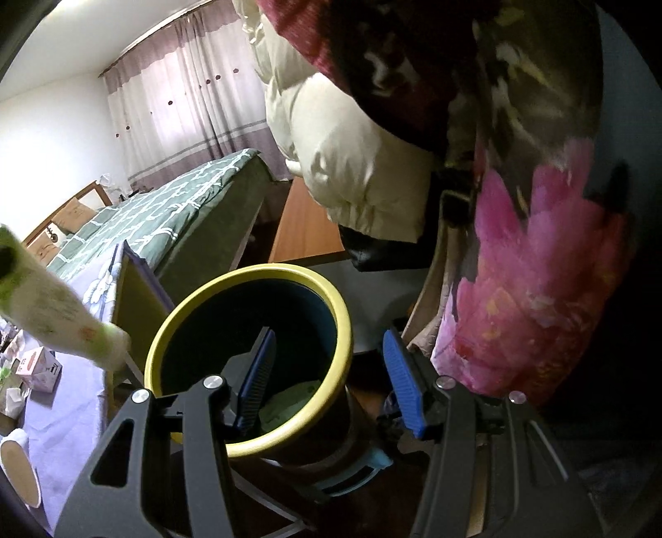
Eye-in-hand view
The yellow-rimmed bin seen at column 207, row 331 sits 12 in from the camera.
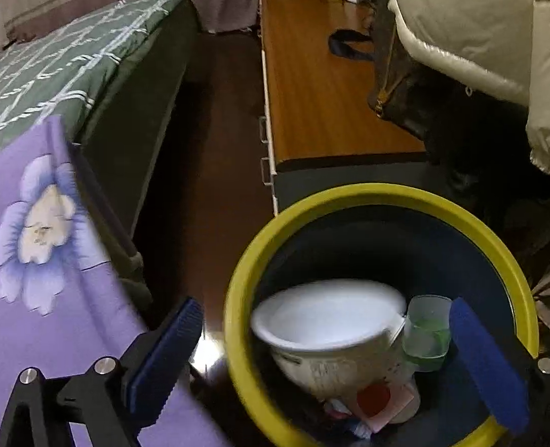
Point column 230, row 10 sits 84 in from the camera.
